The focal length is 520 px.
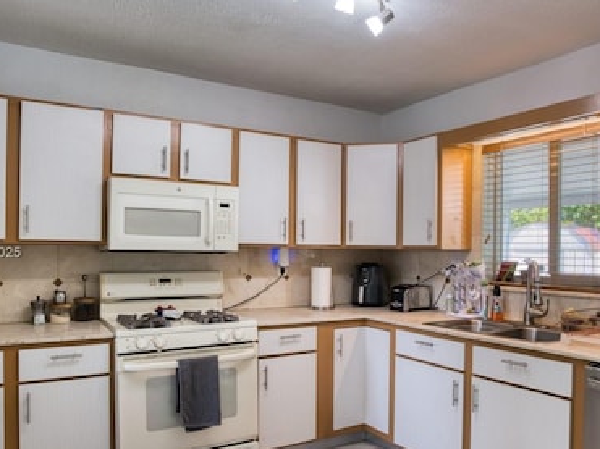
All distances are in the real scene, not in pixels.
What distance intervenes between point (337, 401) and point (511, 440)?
1.20 metres

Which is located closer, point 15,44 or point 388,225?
point 15,44

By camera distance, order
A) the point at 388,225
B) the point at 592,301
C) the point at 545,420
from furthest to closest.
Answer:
1. the point at 388,225
2. the point at 592,301
3. the point at 545,420

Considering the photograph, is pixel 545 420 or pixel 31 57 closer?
pixel 545 420

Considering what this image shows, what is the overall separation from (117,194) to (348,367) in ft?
5.82

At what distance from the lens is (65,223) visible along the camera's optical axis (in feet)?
9.59

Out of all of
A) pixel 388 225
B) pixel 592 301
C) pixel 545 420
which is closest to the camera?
pixel 545 420

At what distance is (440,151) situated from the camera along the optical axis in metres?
3.43

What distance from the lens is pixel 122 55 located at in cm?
323

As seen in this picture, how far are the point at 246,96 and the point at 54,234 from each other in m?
1.64

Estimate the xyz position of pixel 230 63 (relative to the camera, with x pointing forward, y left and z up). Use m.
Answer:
(3.32, 0.42, 0.98)

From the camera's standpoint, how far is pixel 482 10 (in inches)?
97.9

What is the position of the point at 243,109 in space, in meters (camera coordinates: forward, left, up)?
(3.81, 0.39, 0.81)

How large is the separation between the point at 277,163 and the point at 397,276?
4.52 feet

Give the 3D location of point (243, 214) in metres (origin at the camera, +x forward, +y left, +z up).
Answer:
(3.42, 0.36, 0.06)

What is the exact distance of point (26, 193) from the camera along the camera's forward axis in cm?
284

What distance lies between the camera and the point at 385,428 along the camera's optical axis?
3259 mm

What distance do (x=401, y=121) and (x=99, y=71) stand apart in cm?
224

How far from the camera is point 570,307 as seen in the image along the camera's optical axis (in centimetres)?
286

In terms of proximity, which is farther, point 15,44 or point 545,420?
point 15,44

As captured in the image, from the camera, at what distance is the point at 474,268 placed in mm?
3350

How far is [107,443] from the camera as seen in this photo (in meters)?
2.67

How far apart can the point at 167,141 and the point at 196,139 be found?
177mm
